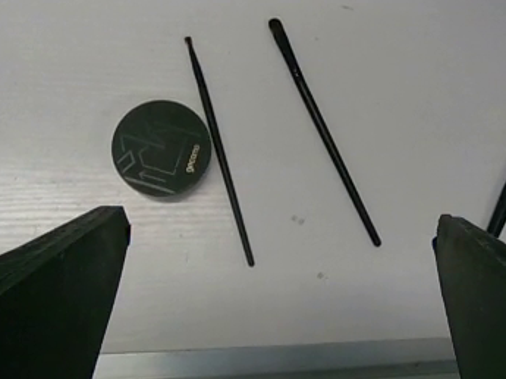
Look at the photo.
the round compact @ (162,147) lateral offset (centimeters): 8 to the left
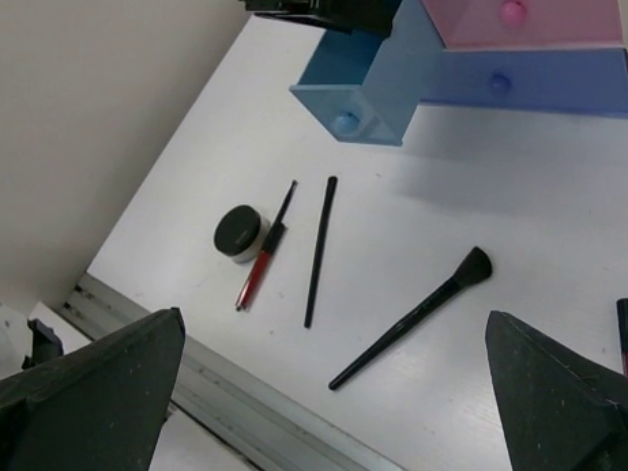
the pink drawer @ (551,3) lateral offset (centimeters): 14 to the right
